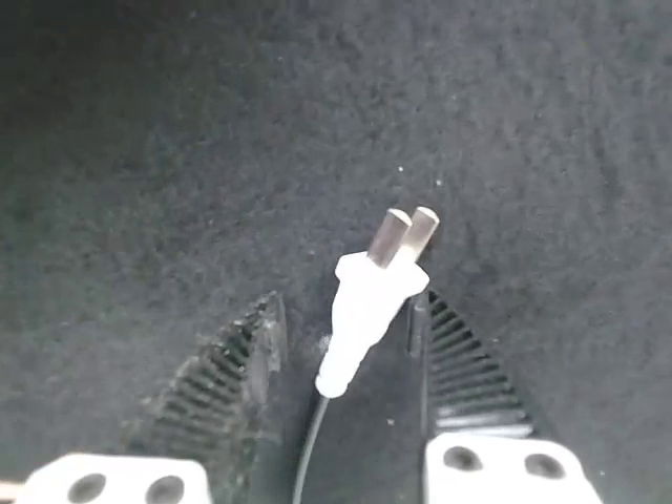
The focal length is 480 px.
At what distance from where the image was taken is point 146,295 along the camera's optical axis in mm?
111

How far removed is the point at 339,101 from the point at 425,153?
0.081 ft

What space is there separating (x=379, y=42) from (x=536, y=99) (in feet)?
0.139

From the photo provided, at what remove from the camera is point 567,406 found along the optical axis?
14.5 centimetres

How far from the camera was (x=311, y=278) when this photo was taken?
0.118 metres

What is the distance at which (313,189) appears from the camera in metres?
0.113

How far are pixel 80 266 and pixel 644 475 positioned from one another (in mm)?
185

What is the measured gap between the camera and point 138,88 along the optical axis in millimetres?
100

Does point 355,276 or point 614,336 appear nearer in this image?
point 355,276

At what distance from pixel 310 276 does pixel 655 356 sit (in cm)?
11.3

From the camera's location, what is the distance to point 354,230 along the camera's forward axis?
0.117 meters

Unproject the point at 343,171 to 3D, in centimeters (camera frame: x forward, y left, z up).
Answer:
(11.3, -0.3, 1.7)

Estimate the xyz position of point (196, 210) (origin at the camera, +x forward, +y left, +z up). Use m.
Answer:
(0.108, 0.030, 0.008)

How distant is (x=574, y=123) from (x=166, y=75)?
0.326ft

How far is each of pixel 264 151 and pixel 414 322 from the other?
5.2 cm

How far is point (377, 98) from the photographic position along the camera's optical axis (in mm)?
110

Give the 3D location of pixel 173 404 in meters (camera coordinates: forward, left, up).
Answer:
(0.086, 0.028, -0.029)

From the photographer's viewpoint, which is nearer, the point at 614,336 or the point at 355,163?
the point at 355,163

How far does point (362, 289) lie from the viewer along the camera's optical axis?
0.114m

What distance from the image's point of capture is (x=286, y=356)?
0.121 metres

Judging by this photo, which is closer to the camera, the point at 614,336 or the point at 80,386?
the point at 80,386
